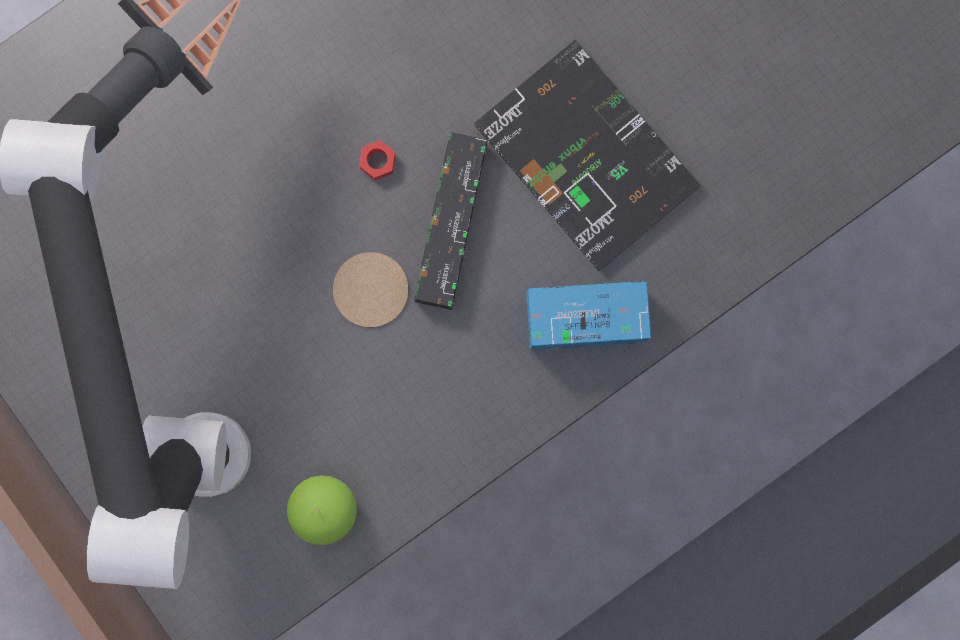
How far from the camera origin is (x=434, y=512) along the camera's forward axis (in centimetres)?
187.3

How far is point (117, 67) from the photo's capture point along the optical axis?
5.340ft

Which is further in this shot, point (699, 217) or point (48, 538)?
point (699, 217)

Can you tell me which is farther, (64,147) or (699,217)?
(699,217)

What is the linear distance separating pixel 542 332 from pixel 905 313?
1.108m

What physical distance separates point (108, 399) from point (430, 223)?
1.615ft

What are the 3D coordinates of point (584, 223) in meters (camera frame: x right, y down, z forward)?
(0.121, -0.112, 1.888)

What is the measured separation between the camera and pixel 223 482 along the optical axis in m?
1.840

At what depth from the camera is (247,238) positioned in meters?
1.900

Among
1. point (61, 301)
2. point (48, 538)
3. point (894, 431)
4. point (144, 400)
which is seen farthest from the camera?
point (894, 431)

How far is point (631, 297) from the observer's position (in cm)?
182.5

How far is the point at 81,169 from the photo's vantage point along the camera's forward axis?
1544 mm

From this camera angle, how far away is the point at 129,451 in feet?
4.944

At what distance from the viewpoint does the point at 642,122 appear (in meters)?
1.898

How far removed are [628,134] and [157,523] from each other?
738mm

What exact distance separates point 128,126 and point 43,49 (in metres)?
0.137

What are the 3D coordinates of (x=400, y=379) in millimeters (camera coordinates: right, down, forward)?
(-92, 69, 1886)
